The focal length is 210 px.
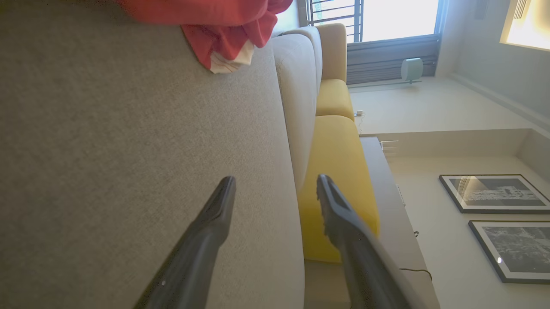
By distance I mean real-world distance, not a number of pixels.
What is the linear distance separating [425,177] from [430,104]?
1.141m

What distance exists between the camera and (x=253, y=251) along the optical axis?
263mm

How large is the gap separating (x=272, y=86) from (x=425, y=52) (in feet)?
13.094

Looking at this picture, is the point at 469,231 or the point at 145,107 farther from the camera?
the point at 469,231

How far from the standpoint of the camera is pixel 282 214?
1.242ft

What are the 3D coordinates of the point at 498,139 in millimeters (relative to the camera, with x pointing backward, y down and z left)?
(-1783, -214, -1991)

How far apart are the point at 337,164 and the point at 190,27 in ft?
3.512

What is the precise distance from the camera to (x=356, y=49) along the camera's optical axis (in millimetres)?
3351

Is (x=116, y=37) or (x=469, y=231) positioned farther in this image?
(x=469, y=231)

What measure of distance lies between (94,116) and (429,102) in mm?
3103

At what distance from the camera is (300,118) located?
0.784 metres

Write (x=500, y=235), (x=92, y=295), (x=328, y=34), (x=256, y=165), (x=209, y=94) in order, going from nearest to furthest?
(x=92, y=295)
(x=209, y=94)
(x=256, y=165)
(x=500, y=235)
(x=328, y=34)

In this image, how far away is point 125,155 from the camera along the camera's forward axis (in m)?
0.114

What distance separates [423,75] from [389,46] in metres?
0.744

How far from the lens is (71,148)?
9.2 centimetres

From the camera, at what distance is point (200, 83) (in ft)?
0.547

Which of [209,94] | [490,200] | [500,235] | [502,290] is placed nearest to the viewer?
[209,94]

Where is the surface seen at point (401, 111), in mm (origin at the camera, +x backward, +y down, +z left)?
(-2333, -584, -1416)

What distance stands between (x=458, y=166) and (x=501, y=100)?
1.200 metres

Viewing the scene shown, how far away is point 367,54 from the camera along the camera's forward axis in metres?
3.356

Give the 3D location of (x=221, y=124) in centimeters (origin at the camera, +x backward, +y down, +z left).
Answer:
(-19.4, -3.6, 5.0)

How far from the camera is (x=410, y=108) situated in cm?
235.3

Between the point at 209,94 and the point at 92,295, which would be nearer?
the point at 92,295
